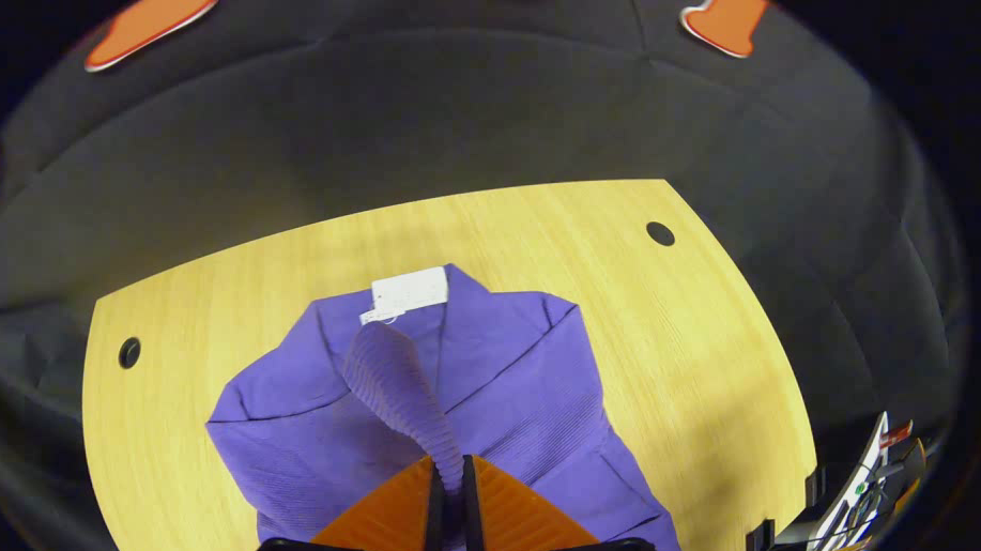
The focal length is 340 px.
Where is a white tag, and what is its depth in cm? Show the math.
Pixel: (412, 291)
Endpoints: (373, 299), (446, 283)
Size in the image = √((446 − 373)² + (299 − 283)²) = 75 px
True size ≈ 9.6 cm
Depth = focal length × true size / size in the image = 340 × 9.6 / 75 = 43.5 cm
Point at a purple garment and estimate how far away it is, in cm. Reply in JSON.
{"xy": [311, 448], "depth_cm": 32.5}
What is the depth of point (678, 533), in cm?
27.3
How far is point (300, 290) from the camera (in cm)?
43.7
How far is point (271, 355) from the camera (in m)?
0.380
